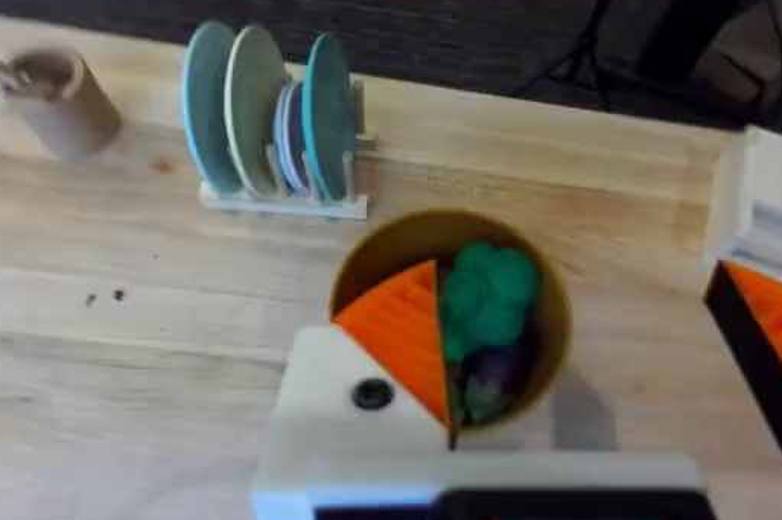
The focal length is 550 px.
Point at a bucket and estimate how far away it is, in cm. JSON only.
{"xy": [373, 257], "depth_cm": 34.3}
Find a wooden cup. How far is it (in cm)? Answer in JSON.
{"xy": [64, 102], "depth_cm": 39.6}
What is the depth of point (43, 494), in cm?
34.3
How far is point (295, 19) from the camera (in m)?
1.730
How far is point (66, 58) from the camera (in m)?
0.407
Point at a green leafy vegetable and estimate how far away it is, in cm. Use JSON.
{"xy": [490, 292], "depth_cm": 32.3}
